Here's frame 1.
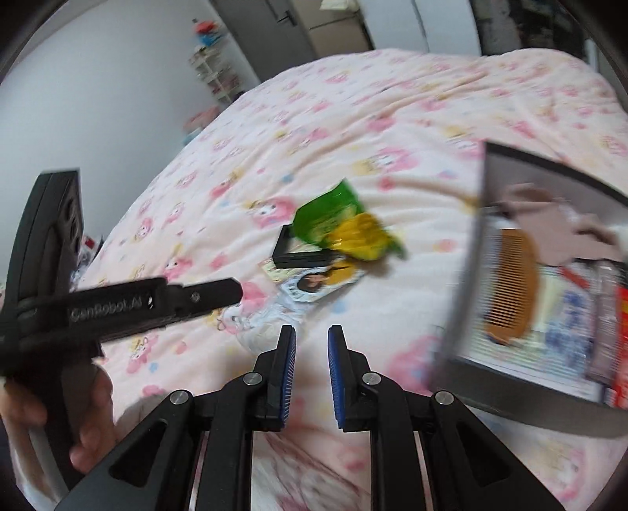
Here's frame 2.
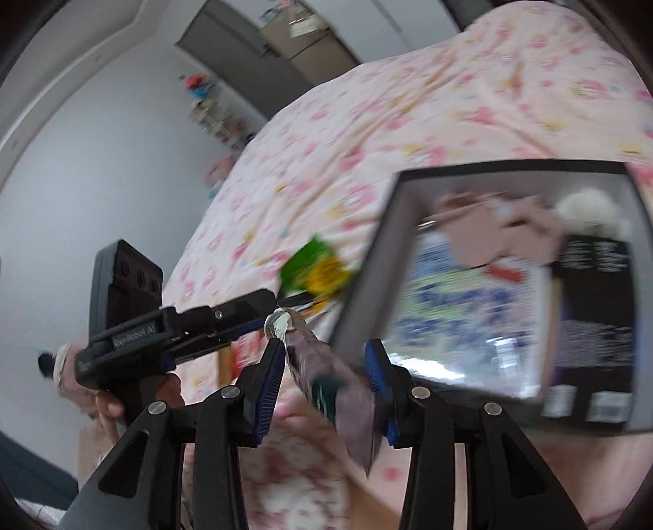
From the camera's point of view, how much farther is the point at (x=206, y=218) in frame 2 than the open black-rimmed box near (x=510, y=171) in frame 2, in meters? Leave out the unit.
0.839

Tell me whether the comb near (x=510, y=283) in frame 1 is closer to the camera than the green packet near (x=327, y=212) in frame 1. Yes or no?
Yes.

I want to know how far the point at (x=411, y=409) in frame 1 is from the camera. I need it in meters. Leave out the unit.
0.066

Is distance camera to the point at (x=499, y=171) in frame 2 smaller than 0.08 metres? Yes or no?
No.

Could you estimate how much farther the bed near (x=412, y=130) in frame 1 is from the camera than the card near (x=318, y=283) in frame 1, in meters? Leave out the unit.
0.095

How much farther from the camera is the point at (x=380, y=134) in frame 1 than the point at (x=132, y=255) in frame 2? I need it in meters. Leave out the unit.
0.229

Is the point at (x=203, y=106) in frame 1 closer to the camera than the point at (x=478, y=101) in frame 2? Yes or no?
No.

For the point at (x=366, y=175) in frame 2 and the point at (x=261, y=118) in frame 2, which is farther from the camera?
point at (x=261, y=118) in frame 2

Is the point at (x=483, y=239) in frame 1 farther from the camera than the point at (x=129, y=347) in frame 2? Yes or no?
Yes.

